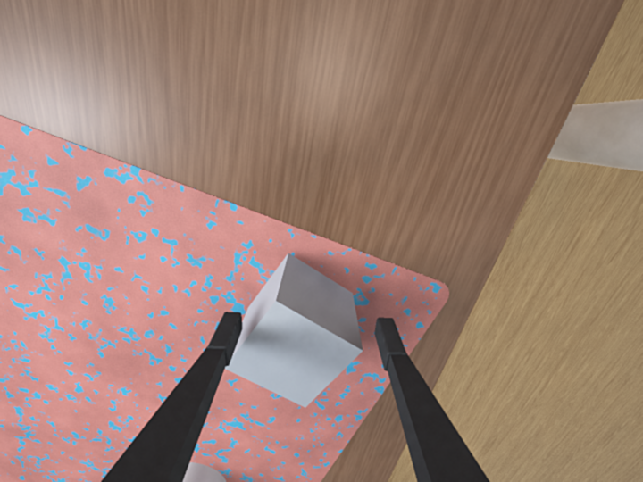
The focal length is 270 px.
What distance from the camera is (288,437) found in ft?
0.797

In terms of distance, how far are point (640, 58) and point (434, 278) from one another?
39.37 inches

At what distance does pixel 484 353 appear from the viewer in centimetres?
105.7

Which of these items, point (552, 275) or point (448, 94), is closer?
point (448, 94)

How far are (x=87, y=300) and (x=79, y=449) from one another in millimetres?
174

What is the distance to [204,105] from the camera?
14.1 centimetres

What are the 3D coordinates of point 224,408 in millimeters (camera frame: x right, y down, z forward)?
(-81, 140, 229)

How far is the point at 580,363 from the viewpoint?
42.32 inches

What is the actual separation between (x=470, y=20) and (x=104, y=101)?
0.184 meters

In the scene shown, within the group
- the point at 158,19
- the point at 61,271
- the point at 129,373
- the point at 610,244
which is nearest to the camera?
the point at 158,19

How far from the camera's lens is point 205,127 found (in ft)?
0.477

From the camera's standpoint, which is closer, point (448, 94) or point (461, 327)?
point (448, 94)

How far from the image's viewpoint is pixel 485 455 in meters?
1.302

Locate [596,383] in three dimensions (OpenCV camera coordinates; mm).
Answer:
(1118, 580, 1116)

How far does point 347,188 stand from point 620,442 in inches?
78.50

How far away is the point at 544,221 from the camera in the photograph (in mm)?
849

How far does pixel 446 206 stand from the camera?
0.162m

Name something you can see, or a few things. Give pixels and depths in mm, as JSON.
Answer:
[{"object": "cube", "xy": [297, 333], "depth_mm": 133}]
